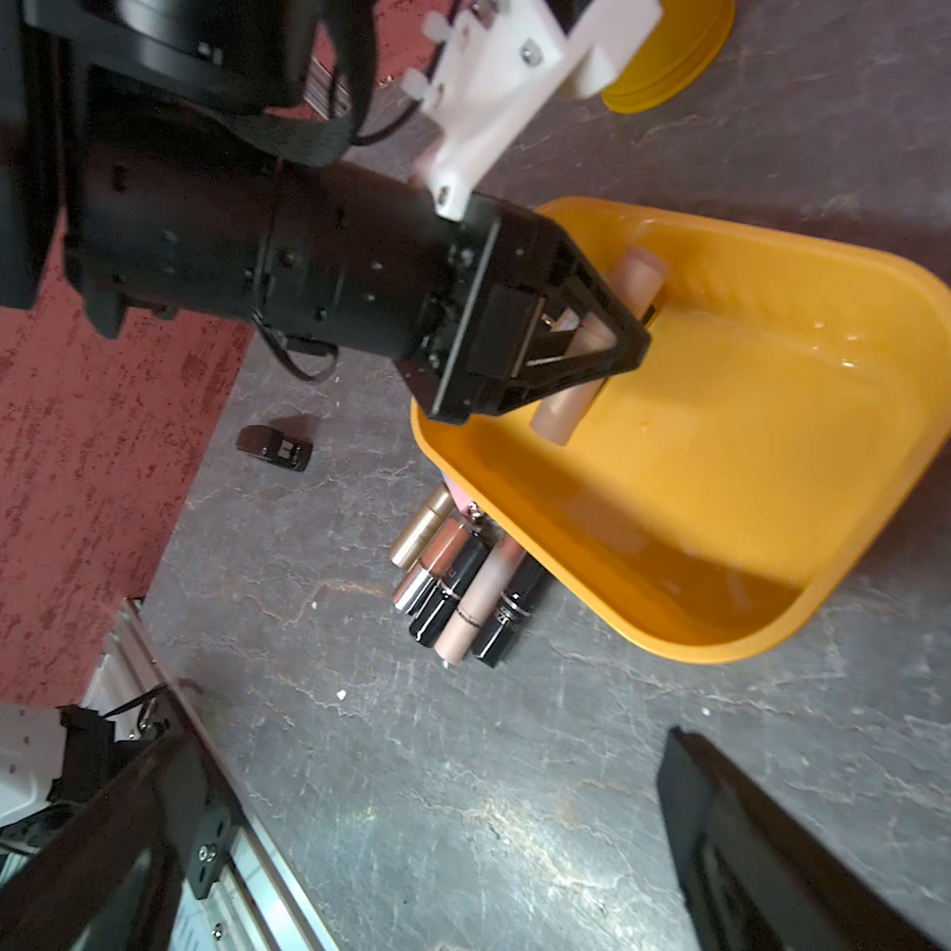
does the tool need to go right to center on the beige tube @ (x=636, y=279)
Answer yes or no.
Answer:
Yes
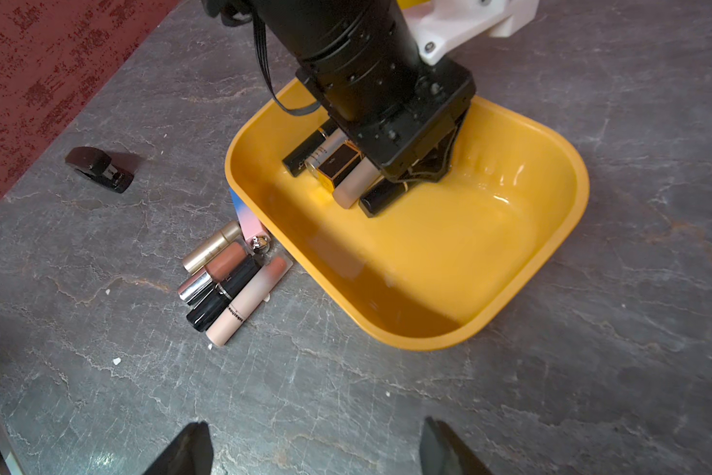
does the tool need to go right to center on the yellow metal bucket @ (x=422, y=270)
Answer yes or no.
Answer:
Yes
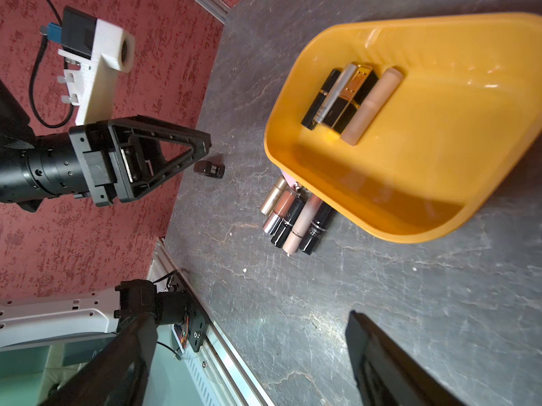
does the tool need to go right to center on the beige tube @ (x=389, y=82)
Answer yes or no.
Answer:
Yes
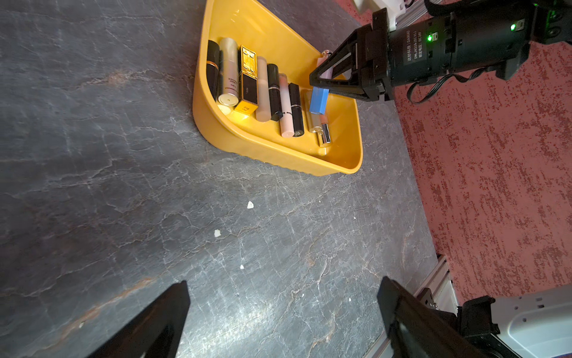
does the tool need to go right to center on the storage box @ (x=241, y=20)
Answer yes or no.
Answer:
No
